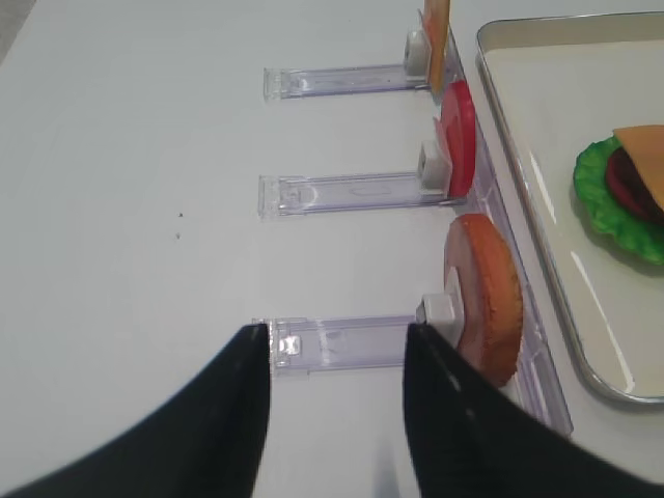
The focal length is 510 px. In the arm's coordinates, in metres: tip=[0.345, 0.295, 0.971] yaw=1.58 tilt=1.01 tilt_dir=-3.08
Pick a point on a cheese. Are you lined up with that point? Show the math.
Cheese: pixel (641, 142)
Spot straight below the gripper: (362, 488)
Offset right in the image ≈ 0.203 m
Offset up in the image ≈ 0.206 m
Image right, in the arm's axes = (cos(yaw), sin(yaw)) = (cos(1.58), sin(1.58)) = (-0.009, 1.000)
Image up, in the arm's axes = (-sin(yaw), cos(yaw)) = (-1.000, -0.009)
Move = offset right × image right + offset up × image up = 0.203 × (-0.009, 1.000) + 0.206 × (-1.000, -0.009) = (-0.208, 0.201) m
Goal = tip + move = (0.345, 0.295) + (-0.208, 0.201) = (0.137, 0.496) m
Distance to move = √((-0.208)² + 0.201²) = 0.289 m
Lined up (within 0.02 m)? 0.289 ≥ 0.02, so no
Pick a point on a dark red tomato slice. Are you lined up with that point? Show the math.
Dark red tomato slice: pixel (454, 129)
Spot straight below the gripper: (362, 488)
Offset right in the image ≈ 0.073 m
Offset up in the image ≈ 0.207 m
Image right, in the arm's axes = (cos(yaw), sin(yaw)) = (cos(1.58), sin(1.58)) = (-0.009, 1.000)
Image up, in the arm's axes = (-sin(yaw), cos(yaw)) = (-1.000, -0.009)
Move = offset right × image right + offset up × image up = 0.073 × (-0.009, 1.000) + 0.207 × (-1.000, -0.009) = (-0.208, 0.071) m
Goal = tip + move = (0.345, 0.295) + (-0.208, 0.071) = (0.137, 0.366) m
Distance to move = √((-0.208)² + 0.071²) = 0.220 m
Lined up (within 0.02 m)? 0.220 ≥ 0.02, so no
